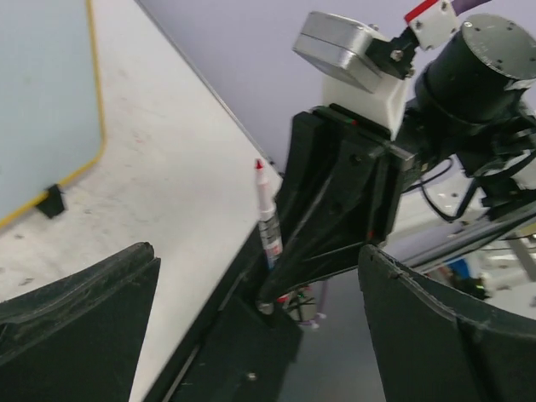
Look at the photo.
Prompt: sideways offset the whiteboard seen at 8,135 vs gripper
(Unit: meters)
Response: left by 0.209 m

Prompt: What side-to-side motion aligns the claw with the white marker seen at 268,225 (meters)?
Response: right by 0.005 m

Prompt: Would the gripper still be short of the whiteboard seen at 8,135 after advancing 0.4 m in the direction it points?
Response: no

